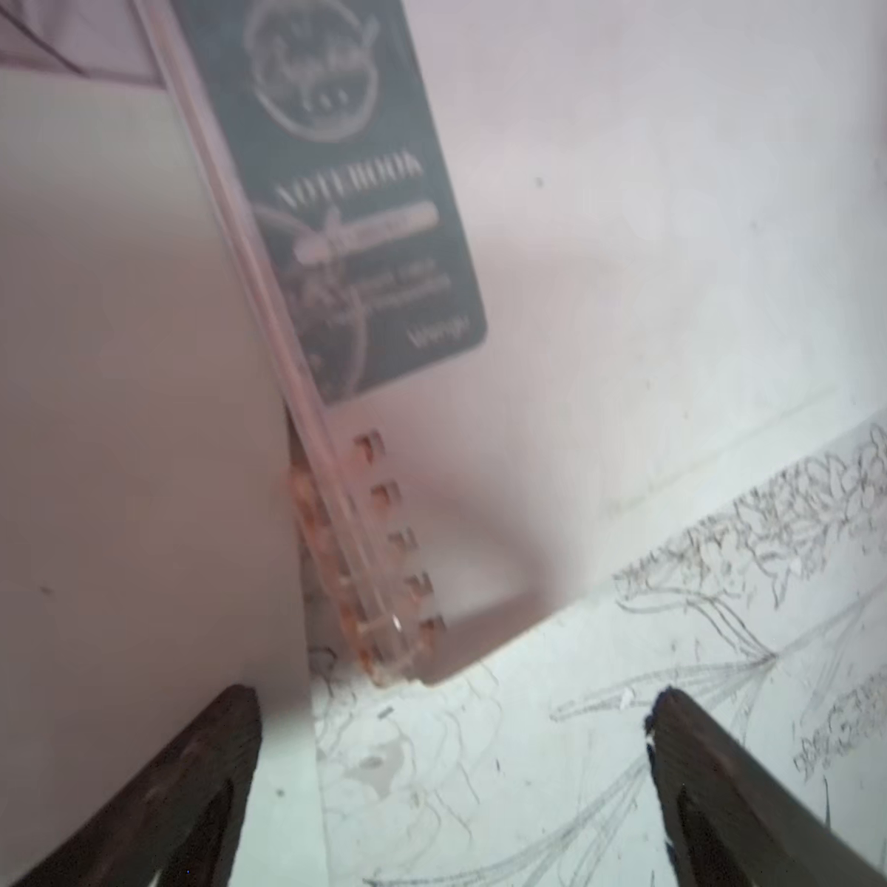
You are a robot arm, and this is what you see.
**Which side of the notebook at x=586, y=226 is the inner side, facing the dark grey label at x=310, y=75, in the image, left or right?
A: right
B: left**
B: left

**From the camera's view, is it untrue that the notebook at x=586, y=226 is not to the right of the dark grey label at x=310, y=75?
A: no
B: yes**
B: yes

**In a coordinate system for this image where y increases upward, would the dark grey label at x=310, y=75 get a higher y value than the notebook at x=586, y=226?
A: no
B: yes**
B: yes

